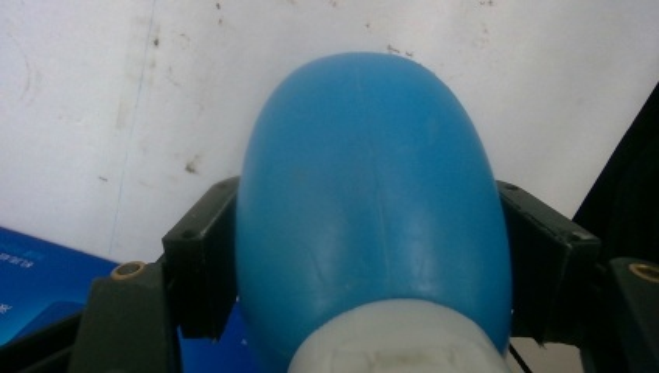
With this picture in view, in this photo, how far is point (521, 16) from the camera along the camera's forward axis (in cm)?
19.4

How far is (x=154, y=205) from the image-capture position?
223 mm

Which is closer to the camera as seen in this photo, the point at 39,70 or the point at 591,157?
the point at 39,70

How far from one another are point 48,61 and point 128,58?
0.046m

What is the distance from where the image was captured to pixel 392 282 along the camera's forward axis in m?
0.061

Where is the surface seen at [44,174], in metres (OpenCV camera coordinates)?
(-0.183, -0.008, 0.215)

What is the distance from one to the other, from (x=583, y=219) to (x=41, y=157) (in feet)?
1.491

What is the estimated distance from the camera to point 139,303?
6.1cm

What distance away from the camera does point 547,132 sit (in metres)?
0.215

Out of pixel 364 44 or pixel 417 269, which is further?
pixel 364 44

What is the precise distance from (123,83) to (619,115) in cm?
30.8

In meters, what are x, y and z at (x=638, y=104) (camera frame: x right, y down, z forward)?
(0.195, -0.052, 0.212)

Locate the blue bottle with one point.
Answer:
[373,193]

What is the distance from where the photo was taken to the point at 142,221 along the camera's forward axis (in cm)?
22.6

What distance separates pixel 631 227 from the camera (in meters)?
0.317

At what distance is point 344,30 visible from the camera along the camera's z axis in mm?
194

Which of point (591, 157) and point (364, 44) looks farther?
point (591, 157)

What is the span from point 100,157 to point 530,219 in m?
0.236
